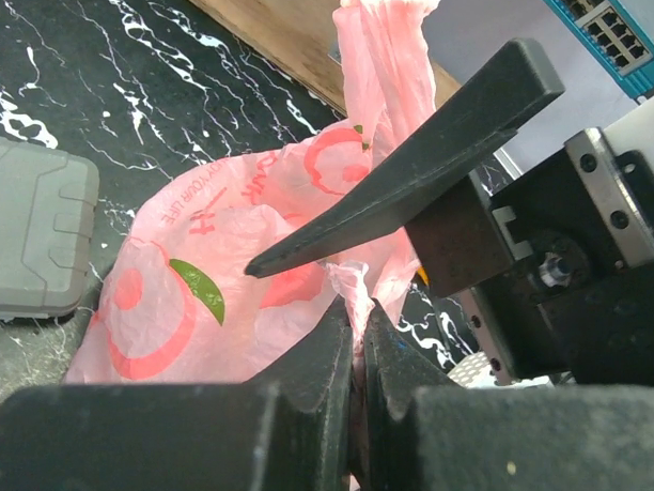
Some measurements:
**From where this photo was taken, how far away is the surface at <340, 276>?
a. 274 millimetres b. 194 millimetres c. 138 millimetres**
c

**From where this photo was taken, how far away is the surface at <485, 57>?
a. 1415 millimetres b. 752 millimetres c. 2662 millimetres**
b

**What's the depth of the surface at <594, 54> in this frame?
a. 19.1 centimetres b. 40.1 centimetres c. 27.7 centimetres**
b

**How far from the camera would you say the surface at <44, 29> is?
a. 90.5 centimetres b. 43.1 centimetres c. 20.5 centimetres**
b

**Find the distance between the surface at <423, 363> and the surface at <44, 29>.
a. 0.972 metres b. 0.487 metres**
b

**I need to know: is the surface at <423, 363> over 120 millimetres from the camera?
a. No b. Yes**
a

